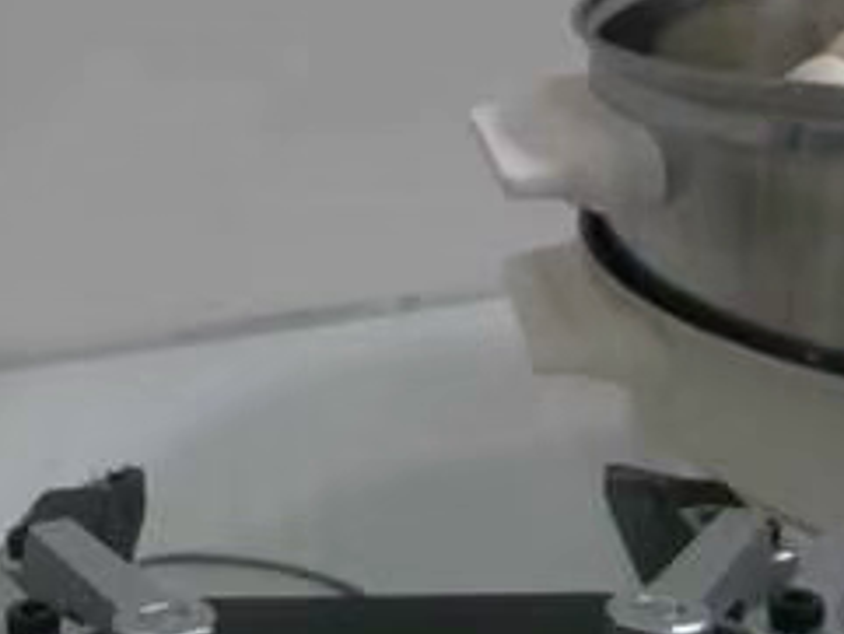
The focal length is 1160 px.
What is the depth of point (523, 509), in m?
0.489
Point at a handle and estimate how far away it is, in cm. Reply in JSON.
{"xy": [569, 152], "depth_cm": 32.5}
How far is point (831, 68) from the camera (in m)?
0.373
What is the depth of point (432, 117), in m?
0.674
